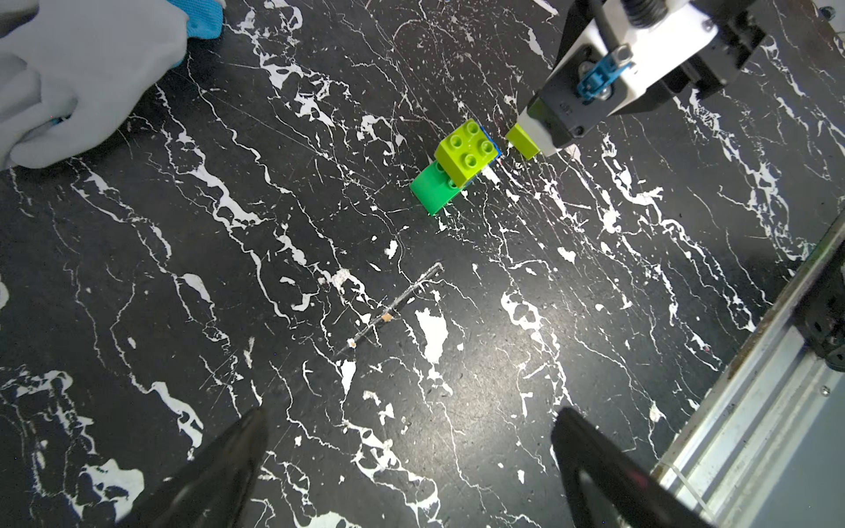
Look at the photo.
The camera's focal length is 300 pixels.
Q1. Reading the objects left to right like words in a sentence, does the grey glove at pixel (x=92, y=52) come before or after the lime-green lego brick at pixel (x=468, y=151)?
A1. before

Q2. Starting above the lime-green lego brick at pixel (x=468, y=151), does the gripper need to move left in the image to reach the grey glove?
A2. yes

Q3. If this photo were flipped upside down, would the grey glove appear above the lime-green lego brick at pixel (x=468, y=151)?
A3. no

